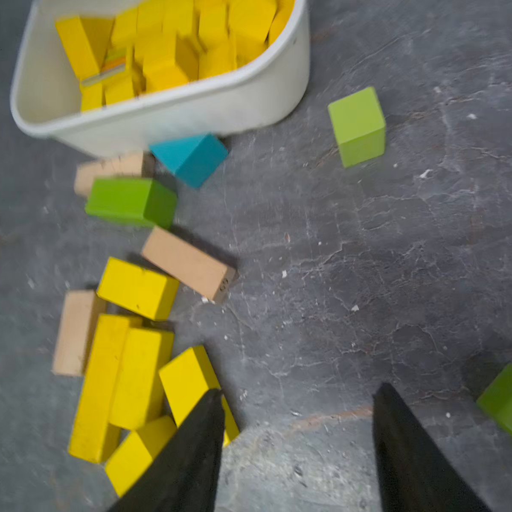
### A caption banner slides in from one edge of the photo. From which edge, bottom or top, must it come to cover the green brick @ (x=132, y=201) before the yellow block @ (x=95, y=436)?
top

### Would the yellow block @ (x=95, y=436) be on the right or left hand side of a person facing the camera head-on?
right

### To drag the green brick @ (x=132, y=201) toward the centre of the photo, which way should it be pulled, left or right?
right

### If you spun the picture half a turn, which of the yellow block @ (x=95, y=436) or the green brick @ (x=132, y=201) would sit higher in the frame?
the yellow block

